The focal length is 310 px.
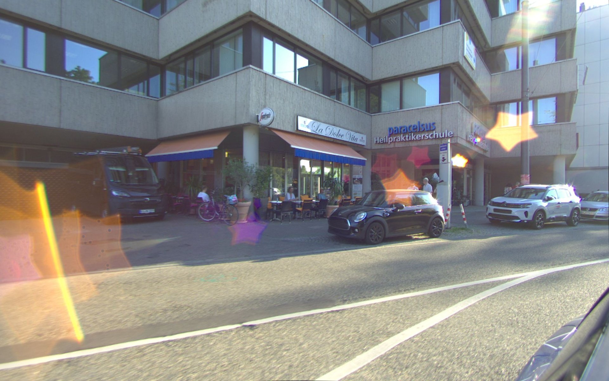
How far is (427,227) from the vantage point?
950 cm

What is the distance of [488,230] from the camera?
1096 centimetres

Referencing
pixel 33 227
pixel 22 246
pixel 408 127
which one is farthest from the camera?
pixel 408 127

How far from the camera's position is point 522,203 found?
11871 millimetres

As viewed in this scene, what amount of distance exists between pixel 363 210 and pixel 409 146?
35.9 ft

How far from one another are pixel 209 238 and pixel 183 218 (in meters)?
4.03

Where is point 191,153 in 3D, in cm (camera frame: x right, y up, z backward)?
(-442, 131, -1272)

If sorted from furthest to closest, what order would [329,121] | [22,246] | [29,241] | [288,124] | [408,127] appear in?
[408,127] → [329,121] → [288,124] → [29,241] → [22,246]

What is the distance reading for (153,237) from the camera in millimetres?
8584

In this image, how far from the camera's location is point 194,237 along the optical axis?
28.3 feet

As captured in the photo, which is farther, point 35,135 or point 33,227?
point 35,135

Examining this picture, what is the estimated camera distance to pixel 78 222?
35.9 ft

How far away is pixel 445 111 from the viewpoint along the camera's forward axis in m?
16.0

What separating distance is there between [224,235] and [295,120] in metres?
6.08

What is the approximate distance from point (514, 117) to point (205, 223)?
22945mm

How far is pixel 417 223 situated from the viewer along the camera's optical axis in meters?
9.34

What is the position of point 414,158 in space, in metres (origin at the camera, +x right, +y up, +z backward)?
(9.04, 2.15, -25.01)

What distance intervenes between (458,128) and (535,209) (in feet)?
17.6

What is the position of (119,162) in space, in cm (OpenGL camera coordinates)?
(-665, 85, -1158)

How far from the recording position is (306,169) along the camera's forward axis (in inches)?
755

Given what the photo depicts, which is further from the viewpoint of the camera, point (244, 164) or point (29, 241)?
point (244, 164)

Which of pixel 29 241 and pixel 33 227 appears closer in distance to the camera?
pixel 29 241

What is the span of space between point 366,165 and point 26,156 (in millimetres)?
17290
